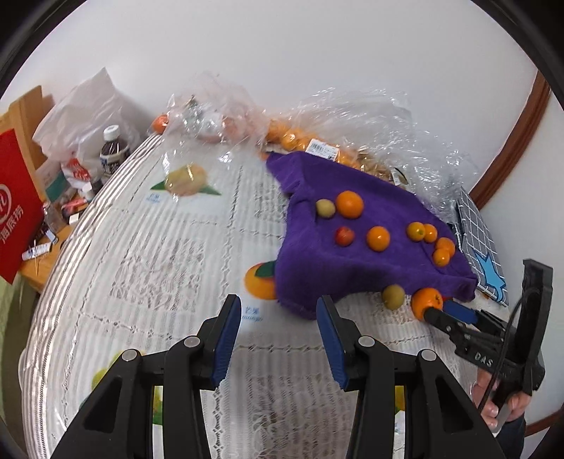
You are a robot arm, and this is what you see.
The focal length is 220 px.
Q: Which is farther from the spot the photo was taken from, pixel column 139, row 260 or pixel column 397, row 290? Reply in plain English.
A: Of the two, pixel column 139, row 260 and pixel column 397, row 290, the farther is pixel column 397, row 290.
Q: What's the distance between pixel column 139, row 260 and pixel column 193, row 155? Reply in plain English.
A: A straight line from pixel column 139, row 260 to pixel column 193, row 155 would be 6.4 in long.
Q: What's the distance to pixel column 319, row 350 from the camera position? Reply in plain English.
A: Measured from the camera, pixel column 319, row 350 is 6.5 in away.
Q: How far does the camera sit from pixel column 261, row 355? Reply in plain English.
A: From where the picture was taken, pixel column 261, row 355 is about 5.9 in away.
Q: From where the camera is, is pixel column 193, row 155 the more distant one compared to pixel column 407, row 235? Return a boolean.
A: False
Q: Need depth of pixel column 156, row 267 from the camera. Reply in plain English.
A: From the lens, pixel column 156, row 267 is about 6.7 in away.
